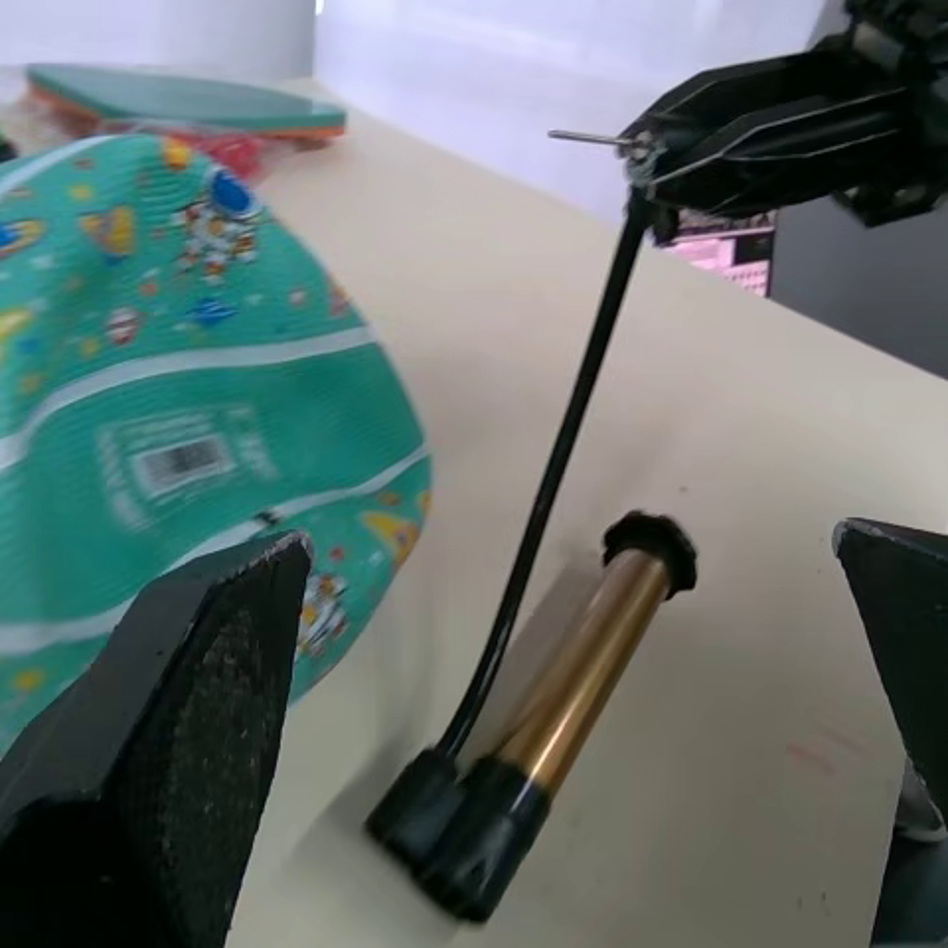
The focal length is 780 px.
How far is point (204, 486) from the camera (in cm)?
20.1
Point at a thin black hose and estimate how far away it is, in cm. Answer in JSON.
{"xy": [634, 222], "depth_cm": 20.7}
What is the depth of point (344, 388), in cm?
23.8
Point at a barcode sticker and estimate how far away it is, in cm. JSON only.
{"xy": [166, 469], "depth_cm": 19.3}
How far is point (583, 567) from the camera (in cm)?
35.0
